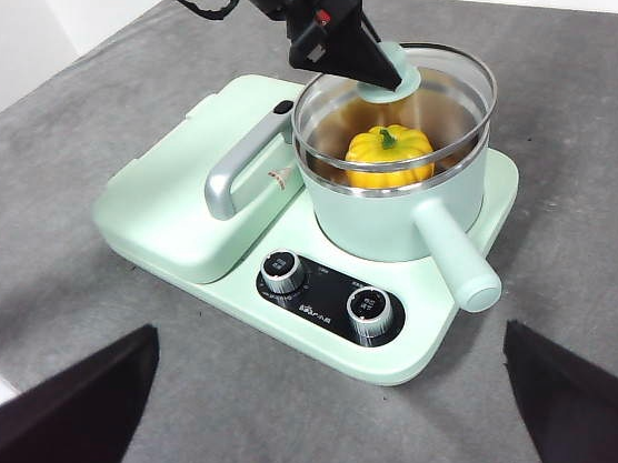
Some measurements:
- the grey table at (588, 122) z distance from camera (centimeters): 55
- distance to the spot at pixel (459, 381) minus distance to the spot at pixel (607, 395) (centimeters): 31
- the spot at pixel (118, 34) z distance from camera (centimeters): 96
